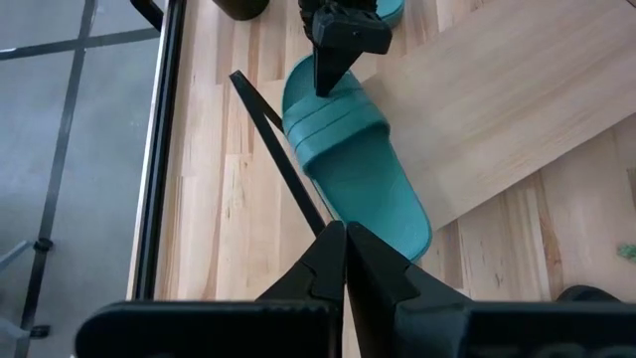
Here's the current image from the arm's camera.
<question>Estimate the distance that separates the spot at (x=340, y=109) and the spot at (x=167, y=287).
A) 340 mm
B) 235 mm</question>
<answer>A)</answer>
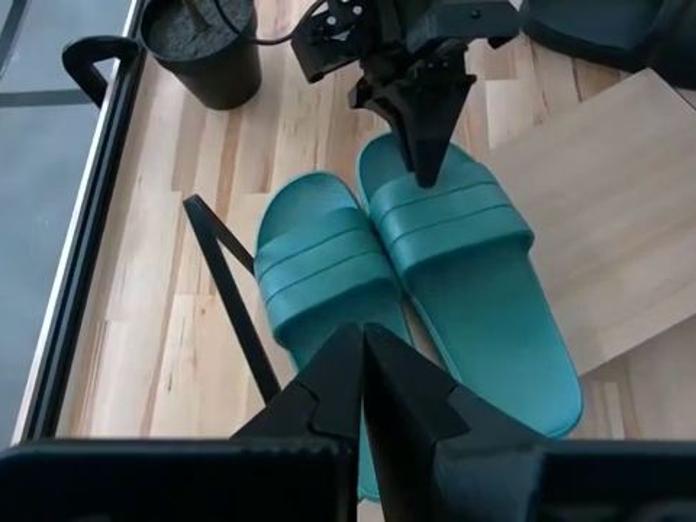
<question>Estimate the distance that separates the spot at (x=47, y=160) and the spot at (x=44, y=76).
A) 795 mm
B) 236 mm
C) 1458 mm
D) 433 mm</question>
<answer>D)</answer>
